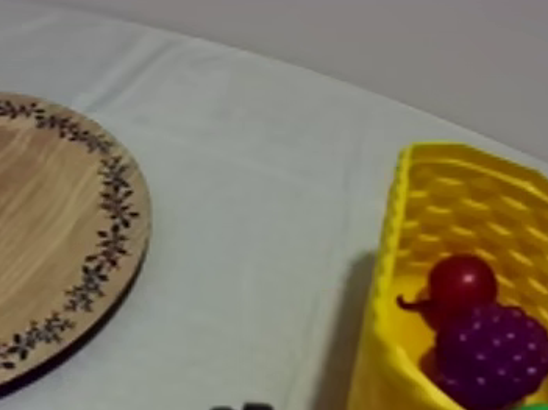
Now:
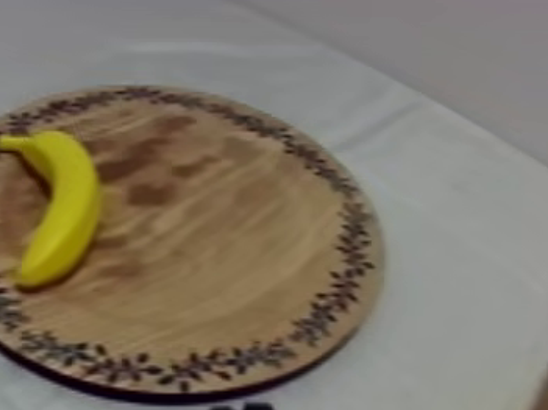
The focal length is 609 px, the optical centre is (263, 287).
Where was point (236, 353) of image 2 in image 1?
[16, 339]
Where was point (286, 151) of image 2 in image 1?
[39, 126]
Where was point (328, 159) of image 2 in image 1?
[81, 122]
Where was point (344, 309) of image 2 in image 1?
[115, 265]
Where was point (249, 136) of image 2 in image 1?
[0, 121]
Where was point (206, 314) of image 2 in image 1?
out of view
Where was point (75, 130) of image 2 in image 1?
out of view
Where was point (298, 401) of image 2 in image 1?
[91, 368]
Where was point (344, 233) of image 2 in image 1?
[105, 189]
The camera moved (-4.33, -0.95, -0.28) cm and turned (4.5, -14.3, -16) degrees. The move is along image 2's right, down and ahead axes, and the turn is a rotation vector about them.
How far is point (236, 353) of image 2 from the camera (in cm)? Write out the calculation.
Match in image 1: (16, 339)
Lens distortion: too large to triangulate
Depth ≈ 32.1 cm
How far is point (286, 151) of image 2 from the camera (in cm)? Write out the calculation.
Match in image 1: (39, 126)
Lens distortion: too large to triangulate
Depth ≈ 47.1 cm
